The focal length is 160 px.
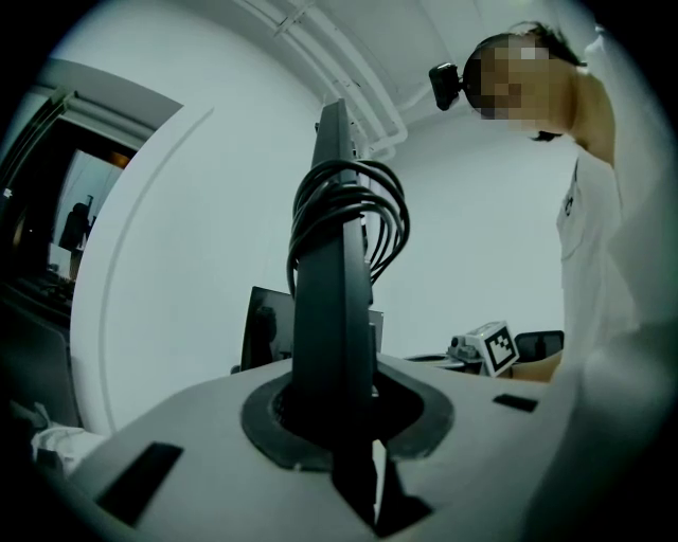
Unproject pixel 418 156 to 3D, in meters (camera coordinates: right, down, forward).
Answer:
(0.794, -1.176, 1.323)

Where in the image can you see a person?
[605, 241]

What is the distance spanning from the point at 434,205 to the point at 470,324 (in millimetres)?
915

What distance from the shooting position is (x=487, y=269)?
2.682 ft

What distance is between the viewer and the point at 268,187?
0.598 metres

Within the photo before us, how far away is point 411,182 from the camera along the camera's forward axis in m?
1.285

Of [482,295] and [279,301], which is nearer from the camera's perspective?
[279,301]

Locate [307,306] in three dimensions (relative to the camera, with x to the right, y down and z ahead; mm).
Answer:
(-17, 18, 80)

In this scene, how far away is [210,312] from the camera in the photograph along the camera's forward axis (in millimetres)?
396

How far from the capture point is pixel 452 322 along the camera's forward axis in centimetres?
85.1

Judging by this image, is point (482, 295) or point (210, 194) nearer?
point (210, 194)

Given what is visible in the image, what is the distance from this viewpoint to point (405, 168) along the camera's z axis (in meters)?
1.365

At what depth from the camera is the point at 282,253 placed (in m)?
0.632

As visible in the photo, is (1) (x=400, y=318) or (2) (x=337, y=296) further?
(1) (x=400, y=318)

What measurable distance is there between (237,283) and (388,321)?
3.057 feet

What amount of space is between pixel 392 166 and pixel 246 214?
1560 mm

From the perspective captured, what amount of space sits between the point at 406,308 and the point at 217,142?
132.2 centimetres

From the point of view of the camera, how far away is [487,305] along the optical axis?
0.764 m
